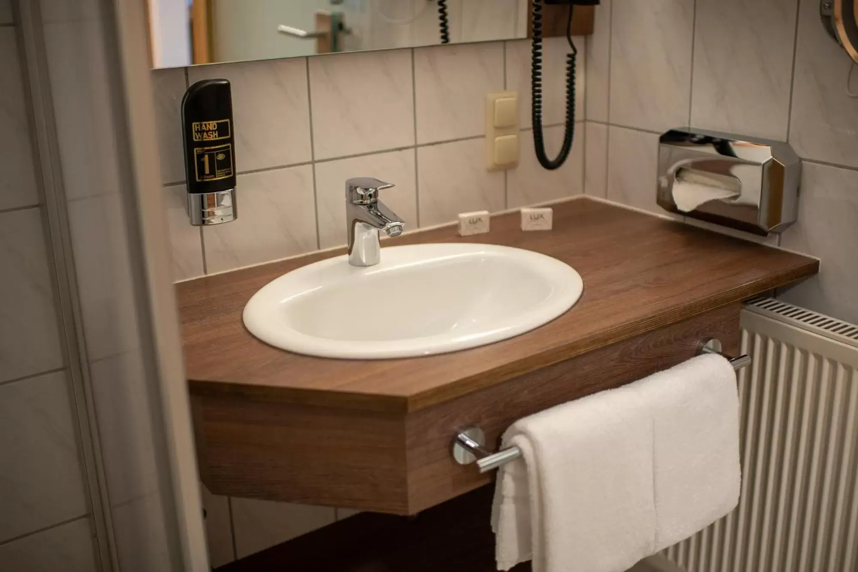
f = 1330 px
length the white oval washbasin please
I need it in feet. 1.7
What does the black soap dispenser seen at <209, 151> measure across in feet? 0.2
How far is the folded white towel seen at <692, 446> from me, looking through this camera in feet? 6.2
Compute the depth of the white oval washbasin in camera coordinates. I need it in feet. 6.9
